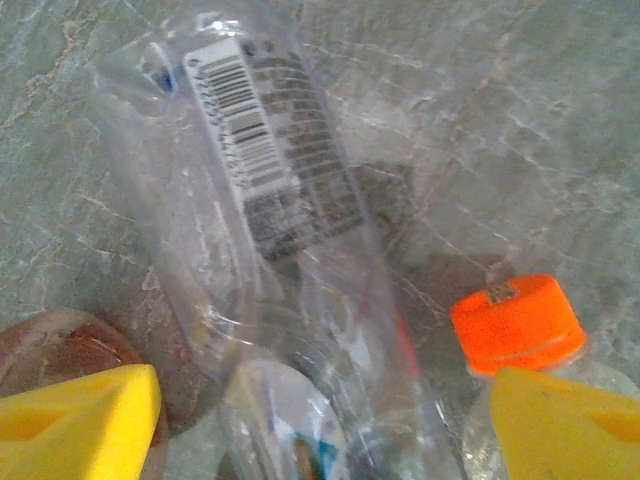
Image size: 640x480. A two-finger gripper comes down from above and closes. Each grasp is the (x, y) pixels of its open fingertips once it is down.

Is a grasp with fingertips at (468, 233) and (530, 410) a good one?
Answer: Yes

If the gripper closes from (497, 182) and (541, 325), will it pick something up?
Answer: No

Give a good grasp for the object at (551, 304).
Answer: [[487, 250], [525, 389]]

